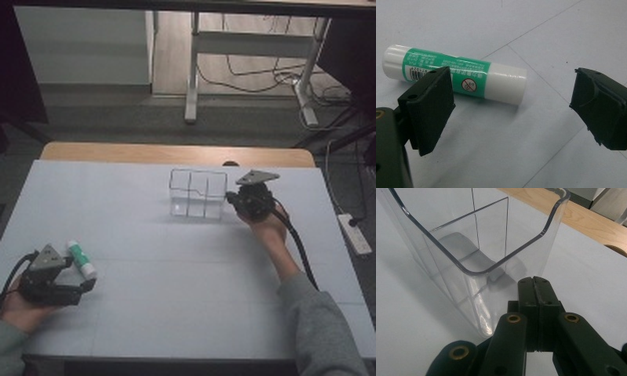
Depth of the spot at pixel [461, 243] from the viewer?
Answer:
20.4 cm
What distance separates the spot at pixel [614, 201] from the camera?
Answer:
146.2 cm
Compare the depth of the spot at pixel [617, 244] and the spot at pixel [439, 349]; which is closer to the camera?
Answer:
the spot at pixel [439, 349]
In three-dimensional space, how far apart are the spot at pixel [502, 251] and the spot at pixel [614, 201]?
Answer:
177.8 cm
What is the depth value of the spot at pixel [570, 215]?
Answer:
27.6 cm
